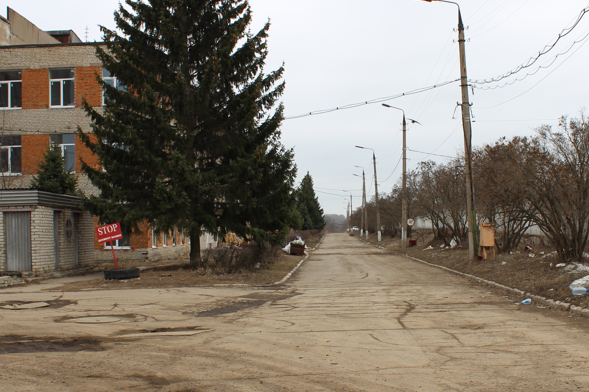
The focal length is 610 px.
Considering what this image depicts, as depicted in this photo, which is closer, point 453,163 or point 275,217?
point 275,217

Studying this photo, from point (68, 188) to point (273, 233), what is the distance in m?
13.5

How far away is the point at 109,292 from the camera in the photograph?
1760cm

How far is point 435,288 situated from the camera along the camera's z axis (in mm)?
17401

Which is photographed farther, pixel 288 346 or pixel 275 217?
pixel 275 217

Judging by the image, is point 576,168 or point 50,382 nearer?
point 50,382

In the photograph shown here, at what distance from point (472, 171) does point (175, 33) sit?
13.3 m

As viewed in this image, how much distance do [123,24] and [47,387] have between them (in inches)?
720

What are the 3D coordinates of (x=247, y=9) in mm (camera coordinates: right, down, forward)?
(-1716, -6927, 23079)

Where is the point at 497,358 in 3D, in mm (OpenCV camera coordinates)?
(2594, 2089, 7600)

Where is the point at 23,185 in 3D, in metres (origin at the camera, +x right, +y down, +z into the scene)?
(-15.13, -0.58, 35.61)

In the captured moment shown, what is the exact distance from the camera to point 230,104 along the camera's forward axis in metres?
22.3

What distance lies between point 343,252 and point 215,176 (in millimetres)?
24506

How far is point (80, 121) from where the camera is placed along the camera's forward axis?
3523 centimetres

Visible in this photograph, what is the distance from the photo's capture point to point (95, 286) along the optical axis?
19.3 meters

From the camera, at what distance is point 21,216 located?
2351cm

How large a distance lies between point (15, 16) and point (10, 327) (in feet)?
144

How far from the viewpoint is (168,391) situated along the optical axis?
6273 millimetres

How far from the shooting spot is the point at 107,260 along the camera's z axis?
31.7 metres

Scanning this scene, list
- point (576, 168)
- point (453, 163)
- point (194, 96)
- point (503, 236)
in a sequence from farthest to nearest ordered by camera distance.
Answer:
point (453, 163), point (503, 236), point (194, 96), point (576, 168)

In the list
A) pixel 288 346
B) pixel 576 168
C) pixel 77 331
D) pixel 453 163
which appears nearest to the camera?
pixel 288 346

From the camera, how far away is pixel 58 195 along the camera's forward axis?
2516 cm

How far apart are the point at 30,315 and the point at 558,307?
1075cm
